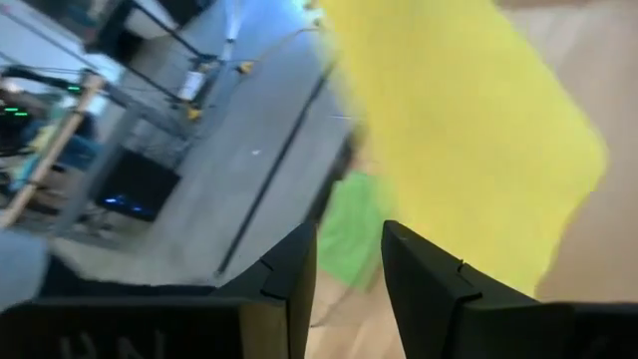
Where along the depth axis is the spot at [280, 214], counting from the camera?
a: 6.4 ft b: 3.2 ft

a

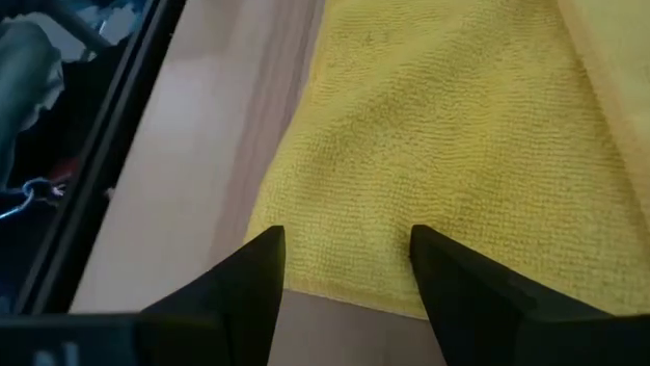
Where along the depth axis is the spot at [631, 239], counting from the camera?
a: 0.5 ft b: 0.2 ft c: 0.3 ft d: 0.9 ft

c

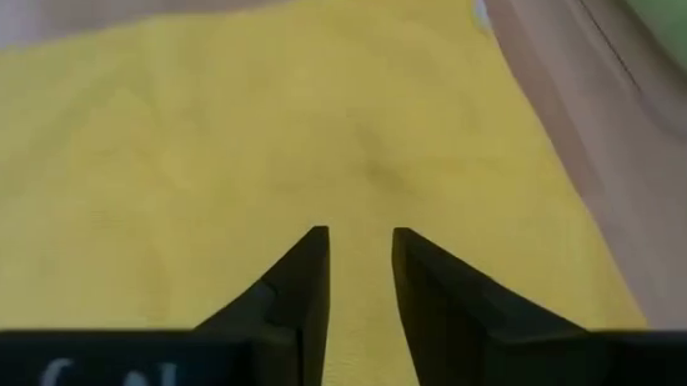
Where along the depth axis is the spot at [445, 114], counting from the camera?
a: 0.7 ft b: 1.0 ft c: 0.5 ft d: 1.5 ft

a

